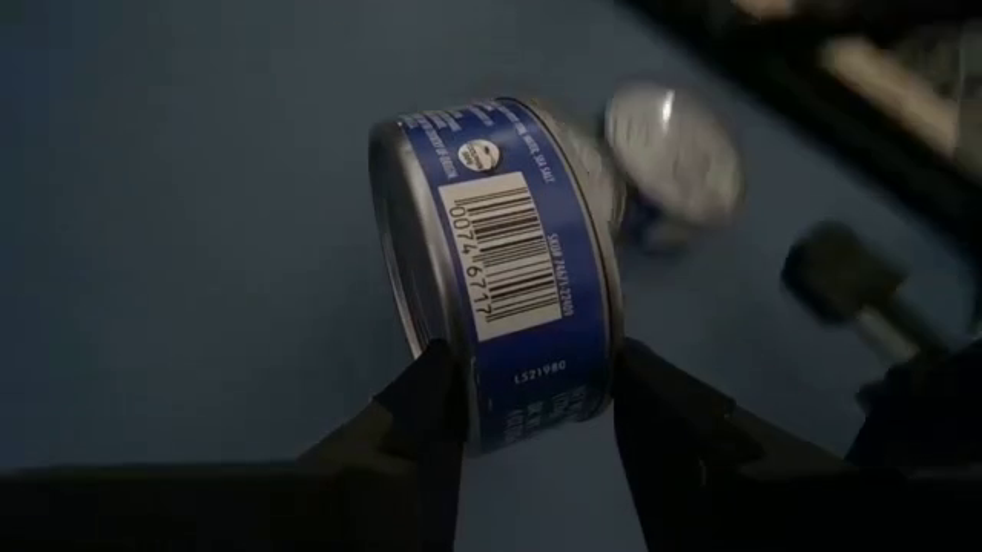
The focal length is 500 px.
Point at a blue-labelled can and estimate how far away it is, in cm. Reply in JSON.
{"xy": [496, 235], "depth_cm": 9.0}
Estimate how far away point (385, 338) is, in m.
0.194
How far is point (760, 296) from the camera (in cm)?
26.9
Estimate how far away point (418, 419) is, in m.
0.070
